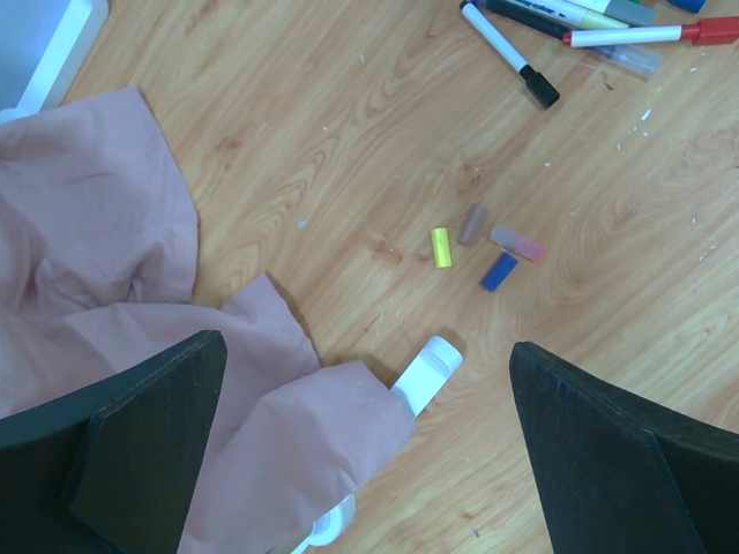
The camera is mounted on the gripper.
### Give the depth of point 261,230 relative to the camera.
It's about 17.7 in away.

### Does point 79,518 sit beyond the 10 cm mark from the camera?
no

